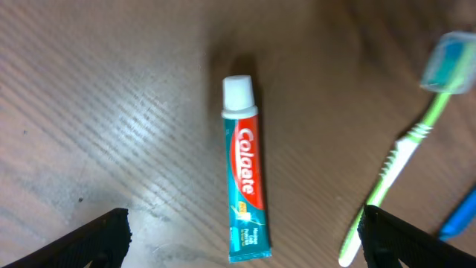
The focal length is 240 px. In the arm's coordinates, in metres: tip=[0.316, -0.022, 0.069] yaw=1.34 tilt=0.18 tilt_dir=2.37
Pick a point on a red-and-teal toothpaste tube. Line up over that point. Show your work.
Red-and-teal toothpaste tube: pixel (244, 185)
Spot straight below the gripper: (229, 159)
Gap right in the picture: about 0.010 m
Gap up in the picture: about -0.019 m
Picture right, in the arm's axes = (cos(yaw), sin(yaw)) = (cos(1.34), sin(1.34)) = (0.229, 0.973)
Picture up, in the arm's axes = (-sin(yaw), cos(yaw)) = (-0.973, 0.229)
Move = gap right * picture right + gap up * picture up = 0.010 * (0.229, 0.973) + (-0.019) * (-0.973, 0.229) = (0.021, 0.005) m
Goal = tip + move = (0.316, -0.022) + (0.021, 0.005) = (0.337, -0.017) m
Distance to move = sqrt(0.021^2 + 0.005^2) = 0.022 m
Lined up already (within 0.02 m)? 0.022 >= 0.02, so no
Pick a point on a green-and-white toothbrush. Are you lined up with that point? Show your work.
Green-and-white toothbrush: pixel (394, 167)
Spot straight below the gripper: (229, 159)
Gap right in the picture: about 0.124 m
Gap up in the picture: about -0.015 m
Picture right, in the arm's axes = (cos(yaw), sin(yaw)) = (cos(1.34), sin(1.34)) = (0.229, 0.973)
Picture up, in the arm's axes = (-sin(yaw), cos(yaw)) = (-0.973, 0.229)
Move = gap right * picture right + gap up * picture up = 0.124 * (0.229, 0.973) + (-0.015) * (-0.973, 0.229) = (0.043, 0.117) m
Goal = tip + move = (0.316, -0.022) + (0.043, 0.117) = (0.359, 0.095) m
Distance to move = sqrt(0.043^2 + 0.117^2) = 0.125 m
Lined up (within 0.02 m)? 0.125 >= 0.02, so no
